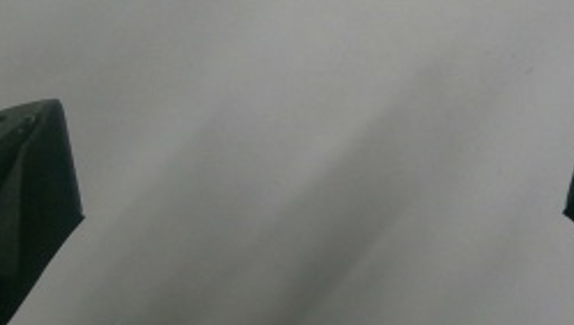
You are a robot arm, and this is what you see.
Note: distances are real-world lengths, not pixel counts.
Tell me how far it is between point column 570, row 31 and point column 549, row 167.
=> Roughly 40 mm.
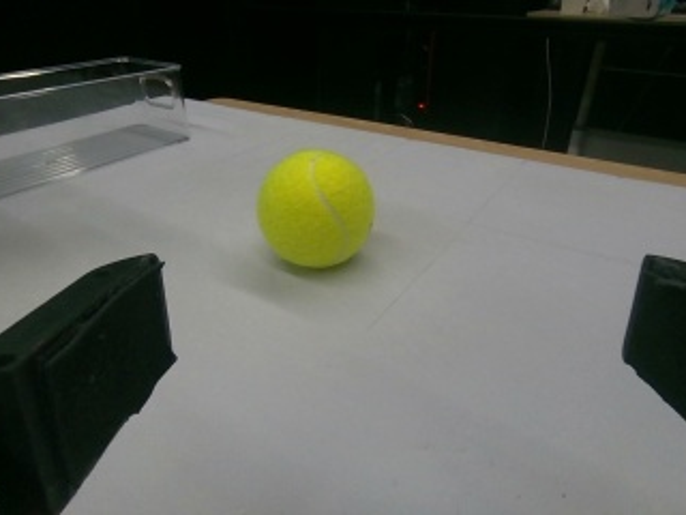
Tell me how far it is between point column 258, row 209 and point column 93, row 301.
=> Roughly 189 mm.
